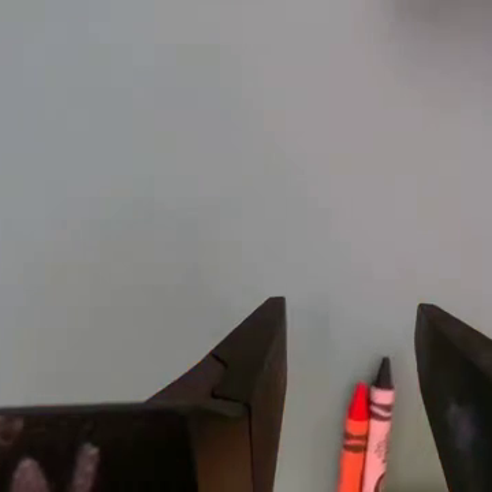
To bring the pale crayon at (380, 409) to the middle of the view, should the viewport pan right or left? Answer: right
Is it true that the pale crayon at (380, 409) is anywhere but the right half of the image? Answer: no
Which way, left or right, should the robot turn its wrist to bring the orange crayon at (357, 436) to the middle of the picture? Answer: right
